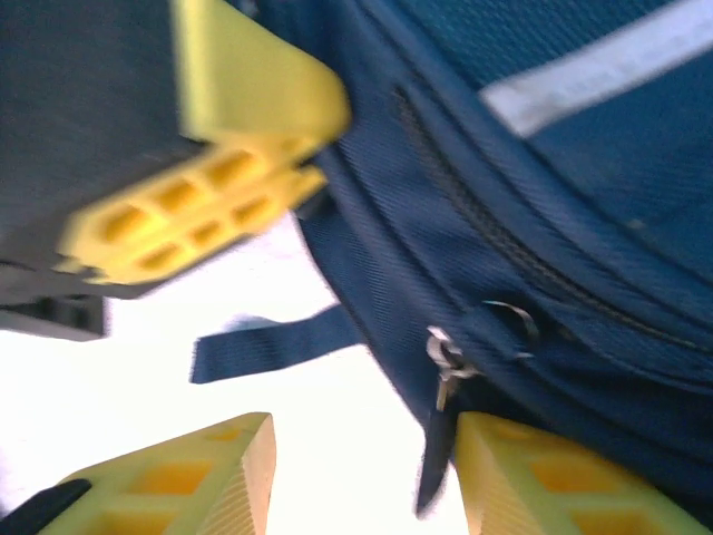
Who is nearer to the camera, point x=158, y=434 or point x=252, y=483? Format: JSON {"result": "point x=252, y=483"}
What distance is point x=289, y=182 from the camera at, in mm? Format: JSON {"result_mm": 102}
Depth to point x=46, y=468, please. (Unit: mm) Format: JSON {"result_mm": 294}
Under 42 mm from the camera, point x=267, y=98? Format: JSON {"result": false}
